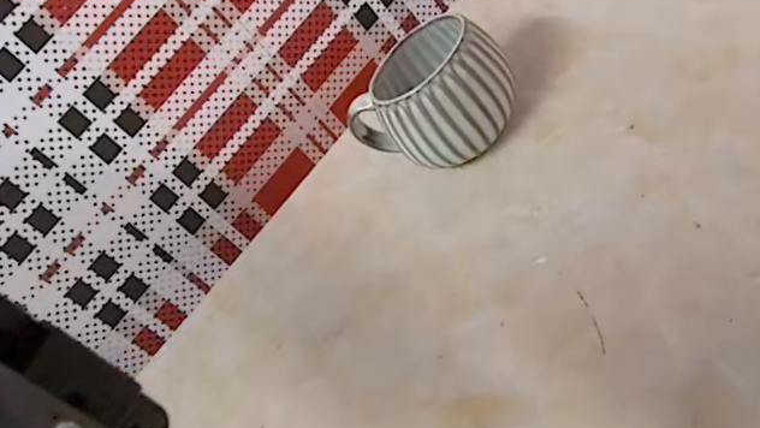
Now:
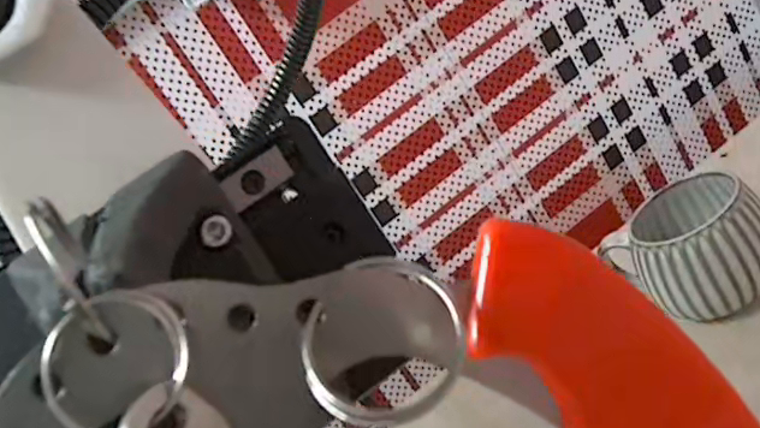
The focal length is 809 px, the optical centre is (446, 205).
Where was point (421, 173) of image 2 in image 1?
[162, 72]
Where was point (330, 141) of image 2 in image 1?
[48, 56]
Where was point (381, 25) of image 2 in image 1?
out of view
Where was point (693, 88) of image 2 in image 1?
out of view
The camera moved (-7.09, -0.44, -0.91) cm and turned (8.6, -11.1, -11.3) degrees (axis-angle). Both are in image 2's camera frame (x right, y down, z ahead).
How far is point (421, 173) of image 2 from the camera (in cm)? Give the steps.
Match in image 1: (162, 72)
Lens distortion: small, but non-square pixels can throw off triangulation
Depth ≈ 78.8 cm
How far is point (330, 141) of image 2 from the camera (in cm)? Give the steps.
Match in image 1: (48, 56)
Lens distortion: small, but non-square pixels can throw off triangulation
Depth ≈ 75.2 cm
